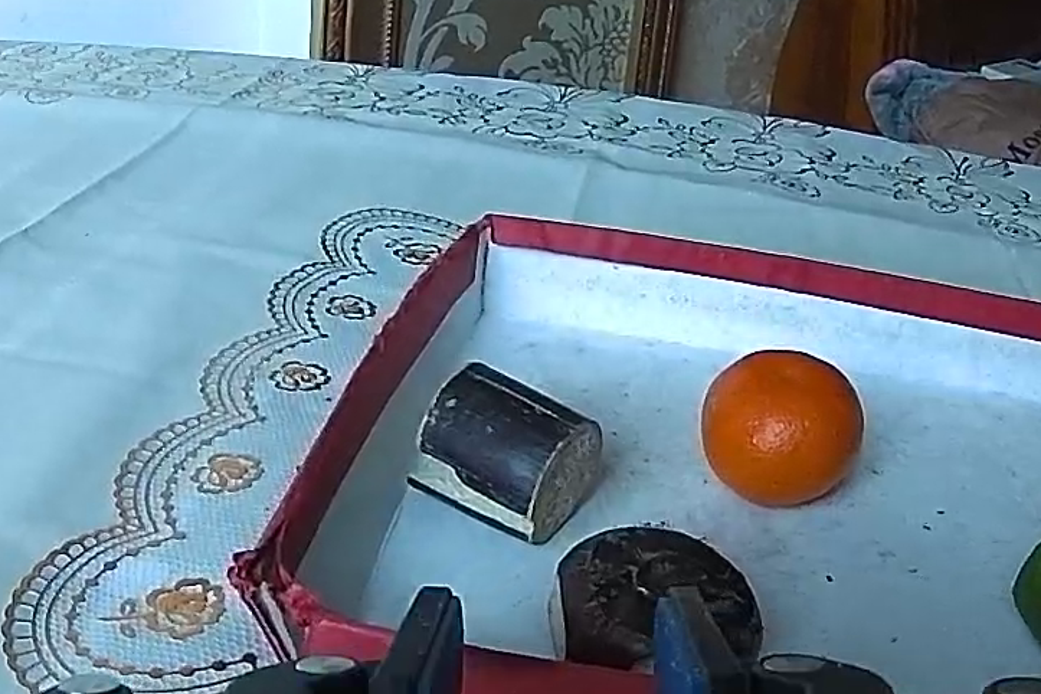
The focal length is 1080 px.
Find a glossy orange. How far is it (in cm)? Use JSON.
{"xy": [782, 426], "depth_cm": 26.8}
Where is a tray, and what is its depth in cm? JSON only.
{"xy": [1014, 419], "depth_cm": 33.4}
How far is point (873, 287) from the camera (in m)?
0.344
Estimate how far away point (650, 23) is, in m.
1.084
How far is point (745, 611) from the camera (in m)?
0.212
